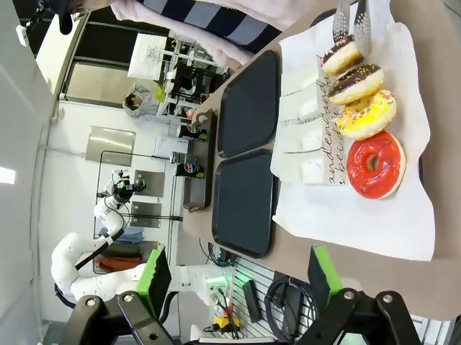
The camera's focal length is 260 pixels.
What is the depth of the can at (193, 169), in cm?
87.0
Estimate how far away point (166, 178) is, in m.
3.088
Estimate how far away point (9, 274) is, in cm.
192.0
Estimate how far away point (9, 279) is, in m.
1.891
